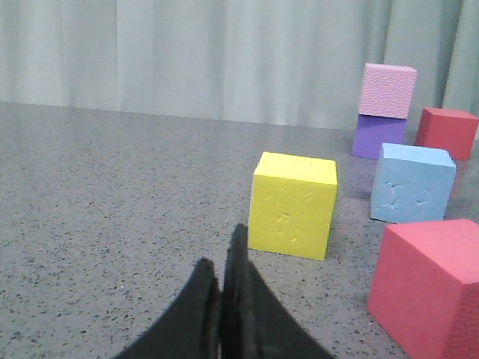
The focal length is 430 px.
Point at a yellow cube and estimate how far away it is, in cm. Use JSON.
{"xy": [294, 187], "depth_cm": 31.0}
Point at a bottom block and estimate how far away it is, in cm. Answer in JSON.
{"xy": [375, 130], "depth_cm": 57.8}
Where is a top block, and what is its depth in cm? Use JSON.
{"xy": [389, 84], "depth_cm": 54.9}
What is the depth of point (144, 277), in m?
0.29
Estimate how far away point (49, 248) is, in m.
0.32
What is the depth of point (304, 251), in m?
0.33
